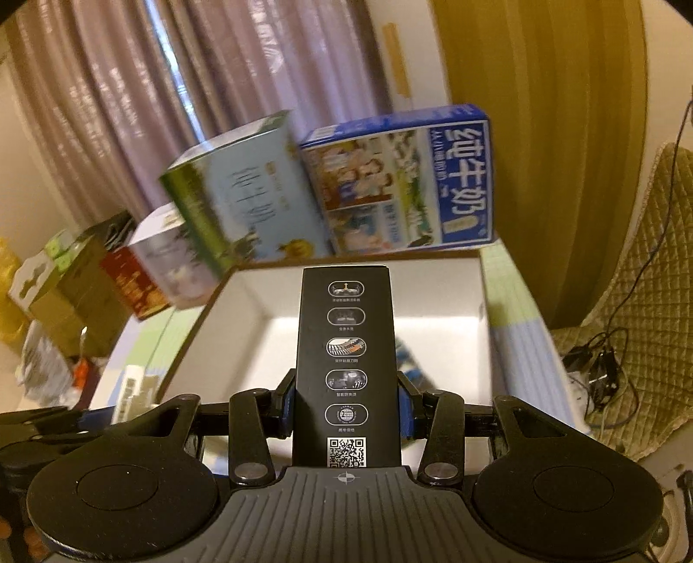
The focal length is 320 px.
Prompt: How far away does the surface at (230, 305) sit from the point where this was shot? I need it in cm. Answer in JSON.
Response: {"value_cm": 44.3}

Prompt: Who is nearer to the camera, the surface at (522, 310) or the black shaver box at (347, 368)? Answer in JSON.
Response: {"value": "black shaver box at (347, 368)"}

Prompt: The surface at (425, 165) vs the surface at (221, 43): is the first one farther from the camera? Answer in JSON.
Response: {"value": false}

Prompt: Which of the surface at (533, 166) and the surface at (350, 432) is the camera farther from? Answer in JSON.
Response: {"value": "surface at (533, 166)"}

Prompt: If I'm looking through this camera, how far away is the surface at (392, 127)? I need it in cm. Answer in JSON.
Response: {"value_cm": 39.9}

Prompt: Kindly provide the distance between the surface at (230, 305) and the black shaver box at (347, 368). I need it in cm. Answer in JSON.
Response: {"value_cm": 36.4}

Prompt: Taking depth into account, what's the distance between the surface at (522, 310) and the surface at (221, 43)? I need it in cm. Answer in JSON.
Response: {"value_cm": 133.7}

Prompt: Please estimate how far the surface at (533, 166) lies from the surface at (392, 127). I need it in cm. Answer in JSON.
Response: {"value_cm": 32.2}

